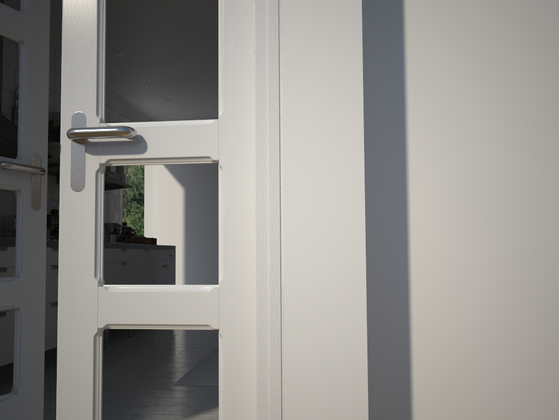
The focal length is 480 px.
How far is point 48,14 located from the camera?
1946mm

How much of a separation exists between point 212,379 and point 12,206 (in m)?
2.14

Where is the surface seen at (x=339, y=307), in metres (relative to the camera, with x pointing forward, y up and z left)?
(1.17, -0.19, -0.15)

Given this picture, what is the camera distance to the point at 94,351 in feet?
4.22

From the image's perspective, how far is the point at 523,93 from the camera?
135 centimetres

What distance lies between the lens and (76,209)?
1308 millimetres

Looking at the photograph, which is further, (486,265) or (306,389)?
(486,265)

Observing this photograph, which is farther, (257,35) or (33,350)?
(33,350)

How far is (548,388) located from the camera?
131 cm

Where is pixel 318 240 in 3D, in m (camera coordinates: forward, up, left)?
(1.18, -0.03, -0.10)

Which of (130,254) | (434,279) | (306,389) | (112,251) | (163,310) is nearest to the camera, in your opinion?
(306,389)

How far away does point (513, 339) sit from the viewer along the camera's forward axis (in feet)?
4.34

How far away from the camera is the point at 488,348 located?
1.33 metres

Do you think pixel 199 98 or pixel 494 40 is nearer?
pixel 494 40

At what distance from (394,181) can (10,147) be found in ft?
9.43

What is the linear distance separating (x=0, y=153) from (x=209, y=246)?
133 inches

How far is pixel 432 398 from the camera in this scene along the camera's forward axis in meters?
1.34

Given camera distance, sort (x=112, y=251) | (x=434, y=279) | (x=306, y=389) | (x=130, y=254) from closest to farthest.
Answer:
(x=306, y=389), (x=434, y=279), (x=112, y=251), (x=130, y=254)

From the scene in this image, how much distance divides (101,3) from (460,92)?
1.03 metres

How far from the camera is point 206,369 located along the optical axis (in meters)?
3.09

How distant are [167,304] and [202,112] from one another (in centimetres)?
537

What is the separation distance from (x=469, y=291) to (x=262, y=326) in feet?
1.94

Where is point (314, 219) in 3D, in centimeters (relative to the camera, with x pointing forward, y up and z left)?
(118, 2, -8)
